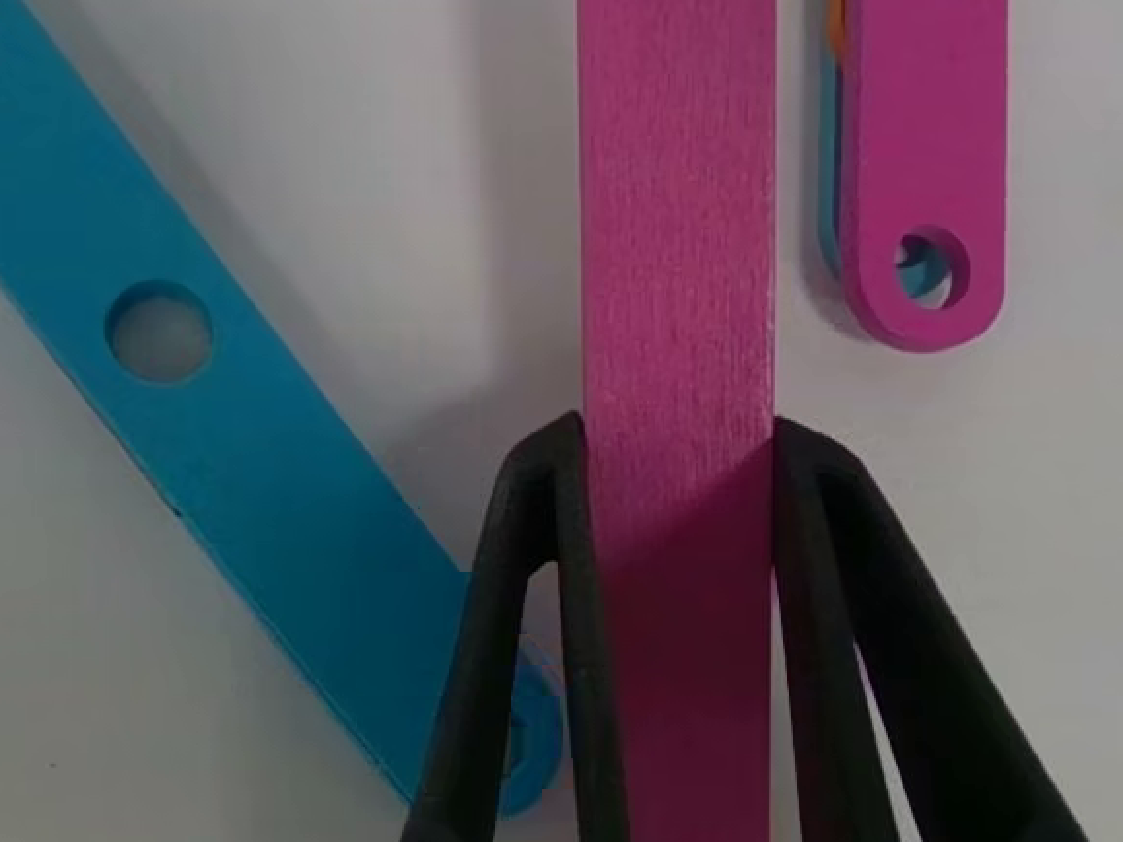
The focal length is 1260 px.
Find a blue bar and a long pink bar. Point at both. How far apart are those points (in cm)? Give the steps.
Blue bar: at (102, 314), depth ≈ 12.0 cm
Long pink bar: at (679, 119), depth ≈ 11.0 cm
Offset in the image plane ≈ 5.7 cm
Depth offset = 12.0 - 11.0 = 1.0 cm
Distance = sqrt(offset in the image plane^2 + depth offset^2) = sqrt(5.7^2 + 1.0^2) = 5.8 cm
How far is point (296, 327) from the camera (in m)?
0.13
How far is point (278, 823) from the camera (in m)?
0.13
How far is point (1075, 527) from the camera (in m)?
0.16
